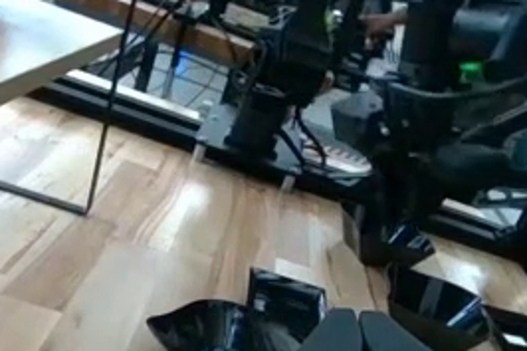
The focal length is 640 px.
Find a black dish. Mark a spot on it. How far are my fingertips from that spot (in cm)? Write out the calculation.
Where the fingertips would meet: at (367, 347), depth ≈ 11.0 cm
Black dish: at (436, 308), depth ≈ 55.0 cm
Ahead = object depth − fingertip depth = 55.0 − 11.0 = 44.0 cm
Right of the fingertips ≈ 10.0 cm
Down from the fingertips ≈ 4.4 cm
Total distance = √(ahead² + right² + down²) = √(44.0² + 10.0² + 4.4²) = 45.3 cm
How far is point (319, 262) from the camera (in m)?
0.609
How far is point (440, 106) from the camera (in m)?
0.532
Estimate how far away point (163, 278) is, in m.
0.481
